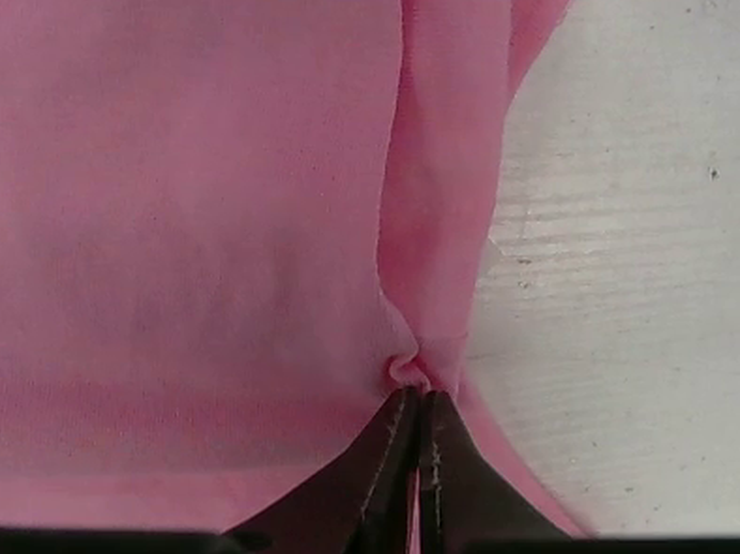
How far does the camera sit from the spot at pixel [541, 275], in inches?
6.2 inches.

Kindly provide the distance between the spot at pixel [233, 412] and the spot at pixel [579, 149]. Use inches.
3.7 inches.

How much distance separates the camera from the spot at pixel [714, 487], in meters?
0.179 meters.

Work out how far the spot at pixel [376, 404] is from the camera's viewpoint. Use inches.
6.4 inches.

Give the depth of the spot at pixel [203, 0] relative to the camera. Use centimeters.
13.6 centimeters.

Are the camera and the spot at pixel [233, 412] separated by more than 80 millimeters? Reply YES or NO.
YES.

